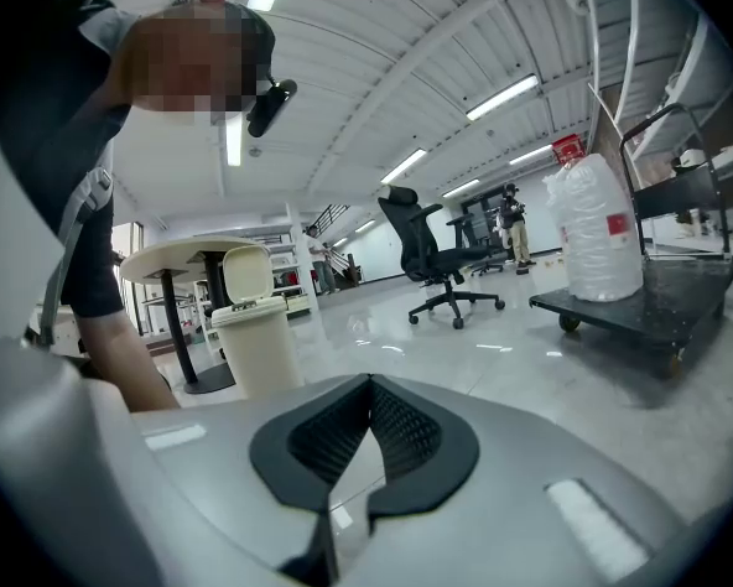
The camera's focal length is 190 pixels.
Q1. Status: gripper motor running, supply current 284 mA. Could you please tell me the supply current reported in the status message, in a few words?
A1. It is 284 mA.

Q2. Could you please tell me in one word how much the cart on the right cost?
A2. Unknown

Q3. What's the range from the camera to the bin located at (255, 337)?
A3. About 0.46 m.

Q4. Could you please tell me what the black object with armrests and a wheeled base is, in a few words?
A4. An office chair

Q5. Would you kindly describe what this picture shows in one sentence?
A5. A wide-angle view from a gripper shows a bright indoor workspace with a person leaning in close, furniture and a loaded cart on a shiny floor, and other people in the background.

